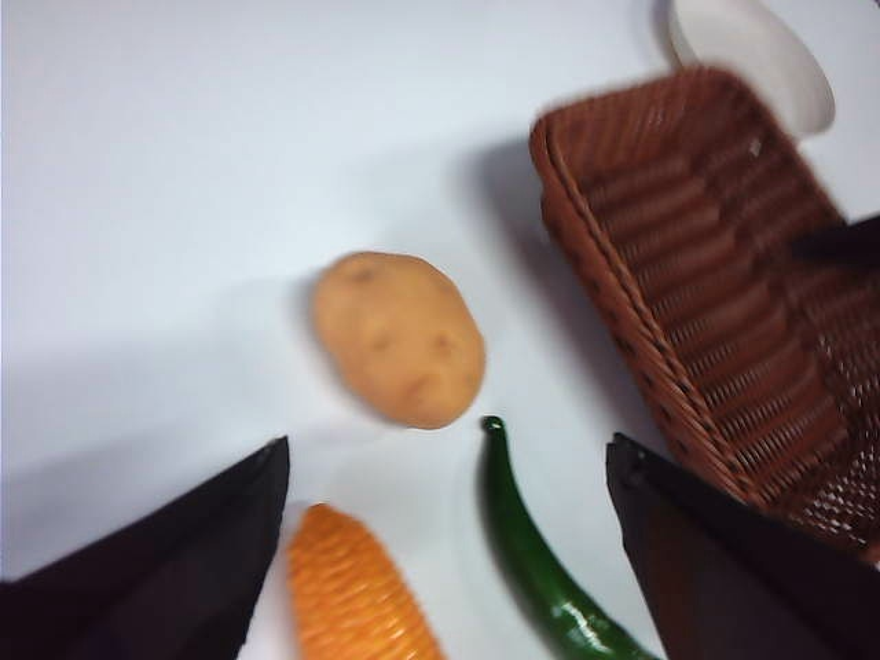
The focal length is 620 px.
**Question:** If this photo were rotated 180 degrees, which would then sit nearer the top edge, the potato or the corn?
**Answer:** the corn

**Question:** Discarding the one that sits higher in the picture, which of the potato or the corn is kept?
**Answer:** the corn

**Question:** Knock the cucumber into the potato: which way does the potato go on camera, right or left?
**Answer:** left

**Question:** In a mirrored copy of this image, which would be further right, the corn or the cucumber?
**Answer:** the corn

